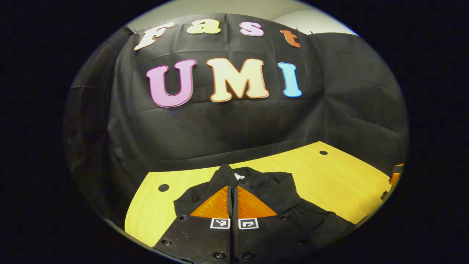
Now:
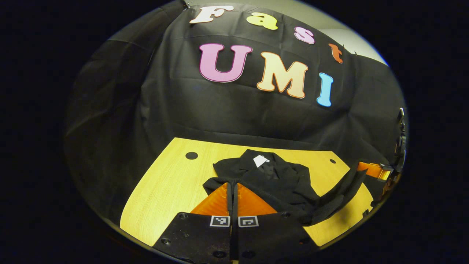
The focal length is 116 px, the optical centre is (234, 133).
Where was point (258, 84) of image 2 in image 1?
[211, 97]
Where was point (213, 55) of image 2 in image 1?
[160, 79]
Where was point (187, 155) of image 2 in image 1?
[159, 188]
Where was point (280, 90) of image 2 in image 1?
[239, 95]
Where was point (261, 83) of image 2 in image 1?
[215, 95]
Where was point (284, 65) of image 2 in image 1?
[235, 67]
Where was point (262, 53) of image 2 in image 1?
[208, 62]
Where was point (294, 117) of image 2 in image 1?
[265, 119]
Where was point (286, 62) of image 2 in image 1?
[237, 63]
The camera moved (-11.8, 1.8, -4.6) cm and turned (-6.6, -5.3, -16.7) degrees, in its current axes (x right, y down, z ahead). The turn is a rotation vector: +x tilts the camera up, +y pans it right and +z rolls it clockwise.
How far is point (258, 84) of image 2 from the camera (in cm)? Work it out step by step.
Same point in image 1: (211, 97)
Lens distortion: too large to triangulate
Depth ~ 57.7 cm
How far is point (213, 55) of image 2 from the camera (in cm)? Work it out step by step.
Same point in image 1: (160, 79)
Lens distortion: too large to triangulate
Depth ~ 48.9 cm
